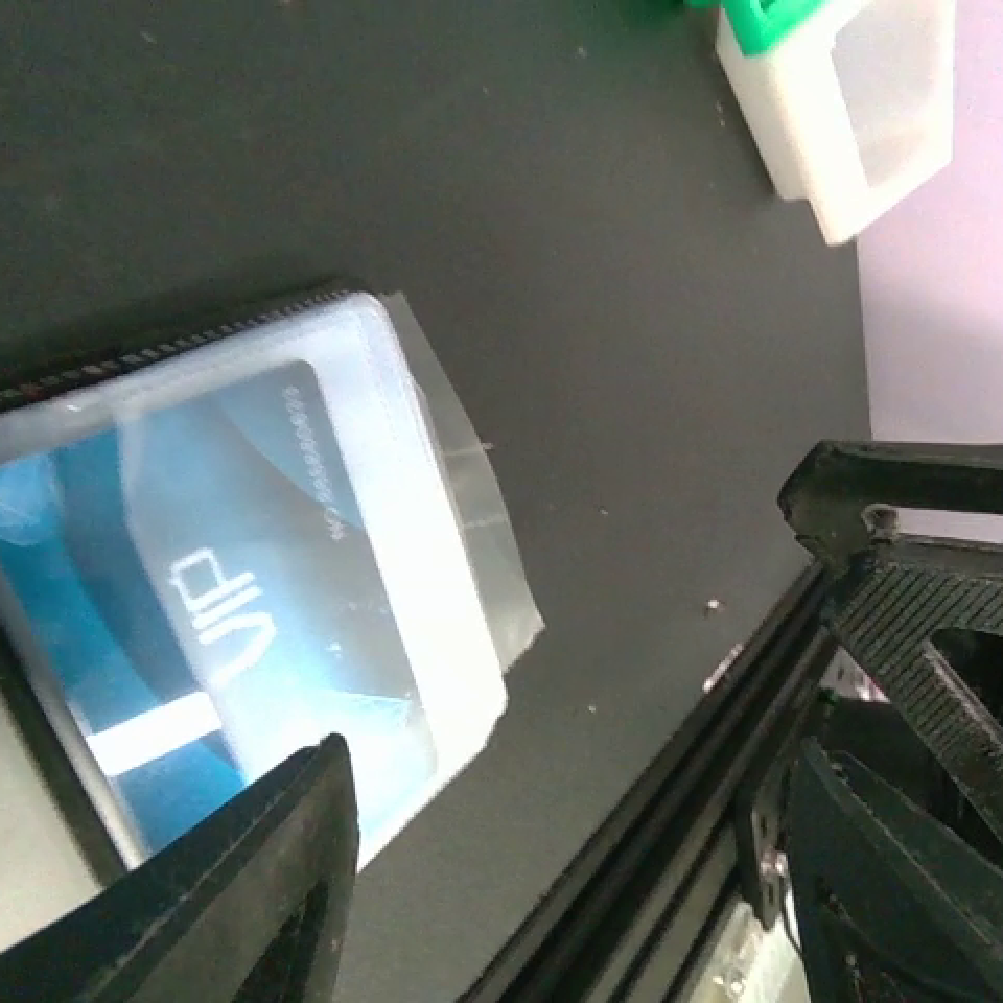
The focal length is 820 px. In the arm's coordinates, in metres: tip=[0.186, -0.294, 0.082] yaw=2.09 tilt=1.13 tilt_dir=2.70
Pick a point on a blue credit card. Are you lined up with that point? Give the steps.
Blue credit card: pixel (187, 558)
Spot straight below the gripper: (219, 737)
Error right in the image ~ -0.008 m
Error up in the image ~ 0.028 m
Image right, in the arm's axes = (cos(yaw), sin(yaw)) = (cos(2.09), sin(2.09)) = (-0.496, 0.868)
Image up, in the arm's axes = (-sin(yaw), cos(yaw)) = (-0.868, -0.496)
Move = error right * image right + error up * image up = -0.008 * (-0.496, 0.868) + 0.028 * (-0.868, -0.496) = (-0.020, -0.021) m
Target = tip + move = (0.186, -0.294) + (-0.020, -0.021) = (0.166, -0.315) m
Length of the move = sqrt((-0.020)**2 + (-0.021)**2) = 0.029 m
Lined up (within 0.02 m)? 0.029 >= 0.02, so no
